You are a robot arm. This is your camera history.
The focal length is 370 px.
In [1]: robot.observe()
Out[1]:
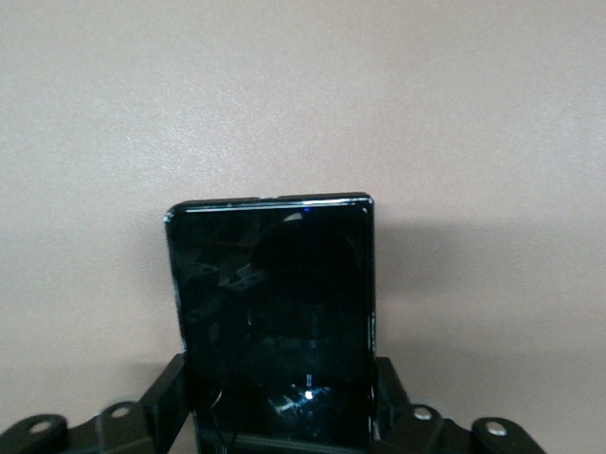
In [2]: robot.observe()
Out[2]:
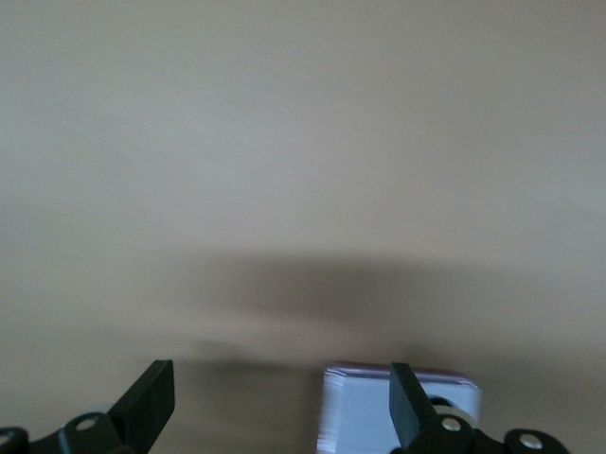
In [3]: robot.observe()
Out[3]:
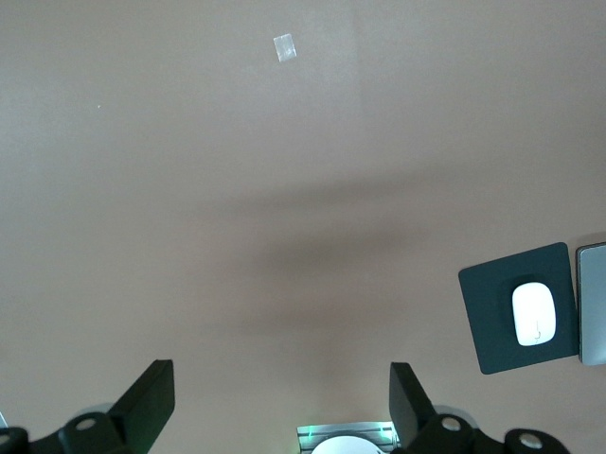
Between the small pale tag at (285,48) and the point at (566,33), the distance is 0.356 metres.
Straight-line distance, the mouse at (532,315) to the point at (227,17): 0.622 metres.
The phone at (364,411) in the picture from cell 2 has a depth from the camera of 0.182 metres.
